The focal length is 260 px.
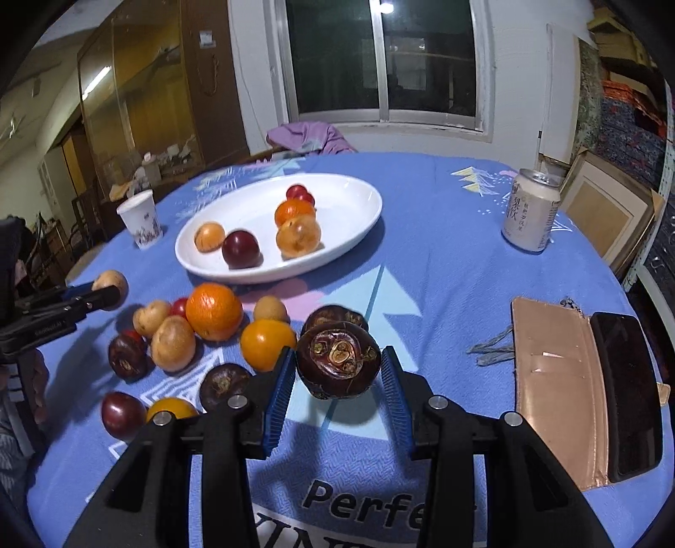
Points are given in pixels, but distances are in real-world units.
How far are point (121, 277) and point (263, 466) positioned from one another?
22.0cm

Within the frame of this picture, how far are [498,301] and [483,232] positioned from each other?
12.7cm

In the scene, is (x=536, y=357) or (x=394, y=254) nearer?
(x=536, y=357)

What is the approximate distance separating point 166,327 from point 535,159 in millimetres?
1615

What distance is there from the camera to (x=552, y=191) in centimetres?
19.9

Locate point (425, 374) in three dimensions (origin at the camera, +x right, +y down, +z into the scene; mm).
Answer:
(58, 58, 160)

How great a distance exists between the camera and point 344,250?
0.231 meters

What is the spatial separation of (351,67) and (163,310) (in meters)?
1.520

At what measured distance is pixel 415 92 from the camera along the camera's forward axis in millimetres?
1061

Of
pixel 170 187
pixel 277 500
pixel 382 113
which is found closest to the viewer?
pixel 277 500

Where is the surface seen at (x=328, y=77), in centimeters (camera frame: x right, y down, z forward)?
(-6.1, -119.6, 111.9)

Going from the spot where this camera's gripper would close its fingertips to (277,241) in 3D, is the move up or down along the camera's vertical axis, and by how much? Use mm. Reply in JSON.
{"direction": "up", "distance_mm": 81}

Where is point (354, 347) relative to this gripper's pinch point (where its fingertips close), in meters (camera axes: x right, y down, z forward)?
(0.006, -0.009, -0.014)

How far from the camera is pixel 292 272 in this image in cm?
21.7

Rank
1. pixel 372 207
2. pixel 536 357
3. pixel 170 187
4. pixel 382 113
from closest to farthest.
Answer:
pixel 536 357
pixel 372 207
pixel 170 187
pixel 382 113

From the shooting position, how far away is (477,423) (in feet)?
0.217

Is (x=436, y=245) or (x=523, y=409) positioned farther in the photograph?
(x=436, y=245)

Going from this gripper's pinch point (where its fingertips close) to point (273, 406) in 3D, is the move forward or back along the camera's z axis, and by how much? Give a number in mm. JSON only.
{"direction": "back", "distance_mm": 52}

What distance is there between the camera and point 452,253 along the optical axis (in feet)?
0.854

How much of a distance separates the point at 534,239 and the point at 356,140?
1259 millimetres

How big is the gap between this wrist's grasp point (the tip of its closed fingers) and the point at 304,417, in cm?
5.5

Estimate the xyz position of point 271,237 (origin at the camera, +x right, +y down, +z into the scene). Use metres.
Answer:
(-0.082, -0.060, 0.301)

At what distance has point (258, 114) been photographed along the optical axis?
1.204m

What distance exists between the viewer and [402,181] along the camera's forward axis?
415mm

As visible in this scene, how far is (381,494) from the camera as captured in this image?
106mm

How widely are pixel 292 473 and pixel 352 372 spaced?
7.8cm

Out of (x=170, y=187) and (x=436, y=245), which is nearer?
(x=436, y=245)
